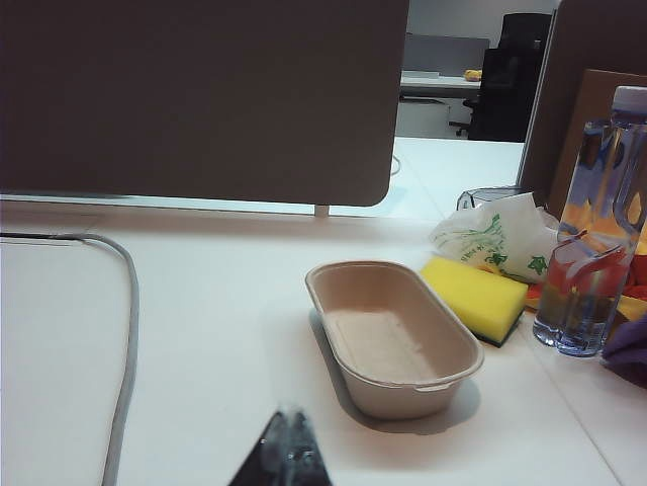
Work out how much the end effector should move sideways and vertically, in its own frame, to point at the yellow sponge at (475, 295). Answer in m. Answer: Move 0.142 m right and 0.190 m down.
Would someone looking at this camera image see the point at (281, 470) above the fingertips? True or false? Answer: False.
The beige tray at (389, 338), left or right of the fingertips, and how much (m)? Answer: Something like 0.059 m right.
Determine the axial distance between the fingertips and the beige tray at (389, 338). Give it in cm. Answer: About 25.3 cm.
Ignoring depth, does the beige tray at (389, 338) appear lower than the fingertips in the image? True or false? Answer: False.
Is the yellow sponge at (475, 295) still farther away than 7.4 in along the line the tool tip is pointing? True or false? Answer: true
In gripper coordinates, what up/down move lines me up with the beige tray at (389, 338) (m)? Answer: Move the gripper 0.216 m down.
